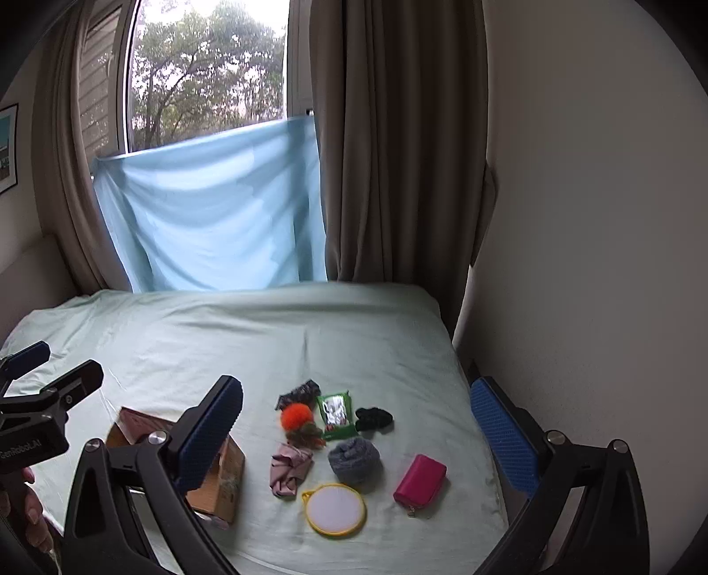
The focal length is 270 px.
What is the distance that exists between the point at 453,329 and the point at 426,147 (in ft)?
2.171

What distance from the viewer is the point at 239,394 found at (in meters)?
0.105

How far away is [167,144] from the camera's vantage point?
0.745 m

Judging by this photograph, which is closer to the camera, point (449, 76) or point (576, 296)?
point (576, 296)

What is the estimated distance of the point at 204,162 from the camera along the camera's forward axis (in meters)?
0.788

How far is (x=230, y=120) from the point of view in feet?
2.448

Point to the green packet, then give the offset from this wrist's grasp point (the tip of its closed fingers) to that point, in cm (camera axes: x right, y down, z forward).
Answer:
[336, 414], offset (-3.5, 17.9, 35.7)

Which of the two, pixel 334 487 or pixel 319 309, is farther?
pixel 319 309

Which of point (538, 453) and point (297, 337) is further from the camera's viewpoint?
point (297, 337)

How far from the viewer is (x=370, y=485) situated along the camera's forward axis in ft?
1.258

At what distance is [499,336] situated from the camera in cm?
68.2

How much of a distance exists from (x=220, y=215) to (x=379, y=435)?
2.996 feet

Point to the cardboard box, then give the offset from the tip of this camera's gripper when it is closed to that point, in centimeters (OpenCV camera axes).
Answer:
(230, 478), offset (-20.6, 25.6, 21.5)

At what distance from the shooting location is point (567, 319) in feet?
1.314

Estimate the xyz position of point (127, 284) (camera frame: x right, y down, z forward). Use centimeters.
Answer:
(-112.0, -8.2, 98.9)

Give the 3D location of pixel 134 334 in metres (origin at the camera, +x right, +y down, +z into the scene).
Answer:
(-0.719, 0.107, 0.667)

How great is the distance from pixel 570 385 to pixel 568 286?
7.41 inches

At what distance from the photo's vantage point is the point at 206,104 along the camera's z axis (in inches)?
27.27

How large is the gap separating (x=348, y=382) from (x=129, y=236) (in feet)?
3.910
